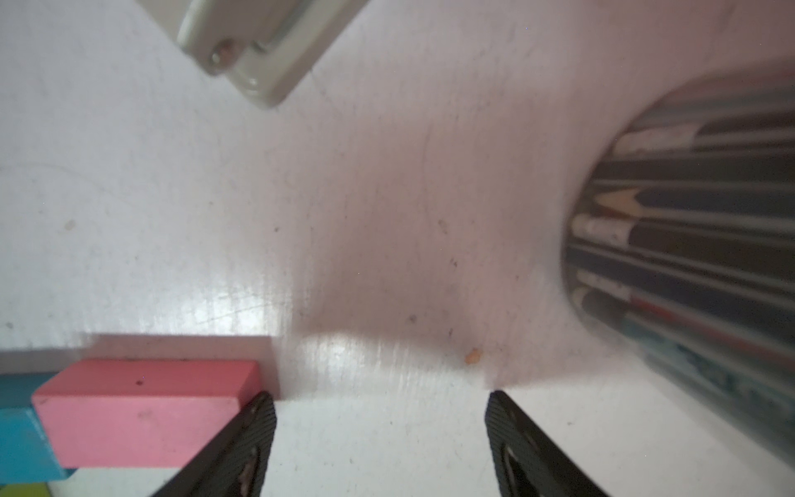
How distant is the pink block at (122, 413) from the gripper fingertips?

8.0 centimeters

